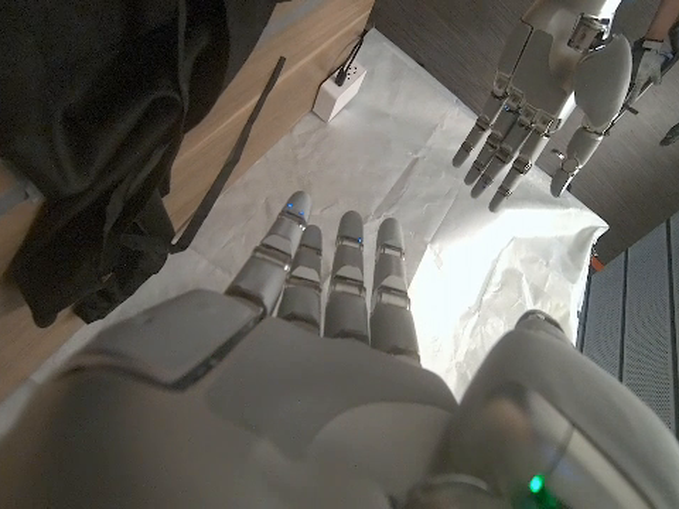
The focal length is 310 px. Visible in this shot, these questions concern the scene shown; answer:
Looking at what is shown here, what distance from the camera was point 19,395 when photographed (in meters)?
0.413

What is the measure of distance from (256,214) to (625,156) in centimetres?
188.7

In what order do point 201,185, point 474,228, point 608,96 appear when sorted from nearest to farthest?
point 608,96
point 201,185
point 474,228

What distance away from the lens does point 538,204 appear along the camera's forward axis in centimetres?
78.8

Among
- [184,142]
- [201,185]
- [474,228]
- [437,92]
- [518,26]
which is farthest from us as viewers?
[437,92]

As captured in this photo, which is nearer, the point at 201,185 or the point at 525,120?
the point at 525,120

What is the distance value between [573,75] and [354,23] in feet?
1.647

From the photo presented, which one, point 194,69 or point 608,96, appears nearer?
point 608,96

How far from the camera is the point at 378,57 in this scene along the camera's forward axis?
0.853m

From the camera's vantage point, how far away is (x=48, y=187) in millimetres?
268

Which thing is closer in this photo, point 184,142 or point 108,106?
point 108,106

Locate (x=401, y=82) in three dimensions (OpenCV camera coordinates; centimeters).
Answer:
(17.0, -42.7, 84.9)

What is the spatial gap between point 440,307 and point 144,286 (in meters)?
0.499

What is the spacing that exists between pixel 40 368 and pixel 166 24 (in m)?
0.404

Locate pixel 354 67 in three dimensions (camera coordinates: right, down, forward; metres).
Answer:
(0.039, -0.398, 0.739)

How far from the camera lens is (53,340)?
1.360 feet

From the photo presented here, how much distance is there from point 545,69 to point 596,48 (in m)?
0.043

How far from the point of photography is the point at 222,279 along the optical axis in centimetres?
53.7

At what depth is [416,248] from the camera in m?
0.593

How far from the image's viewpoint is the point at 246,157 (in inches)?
23.48

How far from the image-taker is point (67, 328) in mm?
424

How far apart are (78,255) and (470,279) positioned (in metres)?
0.619

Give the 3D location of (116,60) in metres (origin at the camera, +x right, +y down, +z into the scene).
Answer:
(-0.161, -0.131, 0.256)
